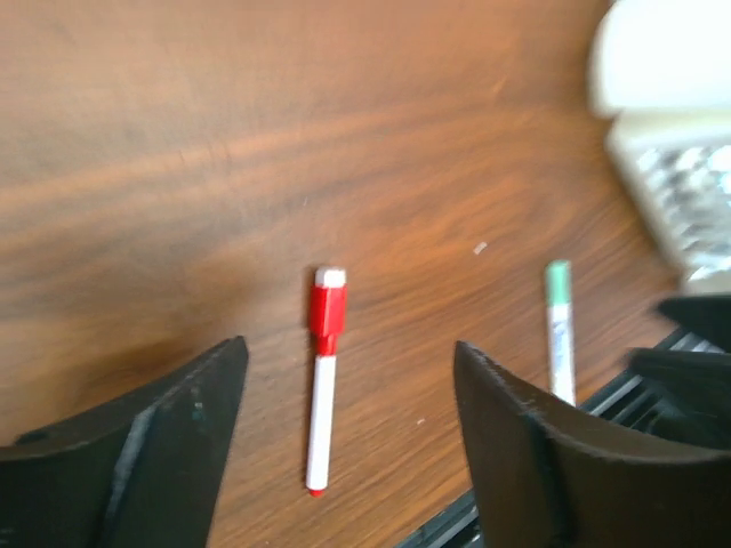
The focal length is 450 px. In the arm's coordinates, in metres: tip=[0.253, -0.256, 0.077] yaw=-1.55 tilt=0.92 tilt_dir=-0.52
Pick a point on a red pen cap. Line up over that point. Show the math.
Red pen cap: at (328, 290)
Going straight down, the gripper lands at: (272, 320)
Error right in the image ≈ 0.023 m
Error up in the image ≈ 0.014 m
Image right, in the arm's axes = (cos(yaw), sin(yaw)) = (cos(-1.55), sin(-1.55)) = (0.021, -1.000)
Image up, in the arm's axes = (-sin(yaw), cos(yaw)) = (1.000, 0.021)
Move = error right × image right + error up × image up = 0.023 × (0.021, -1.000) + 0.014 × (1.000, 0.021) = (0.014, -0.023) m
New position = tip + move = (0.253, -0.256) + (0.014, -0.023) = (0.267, -0.279) m
Distance to move = √(0.014² + (-0.023)²) = 0.027 m
Lined up before the move (within 0.02 m)? 0.027 ≥ 0.02, so no
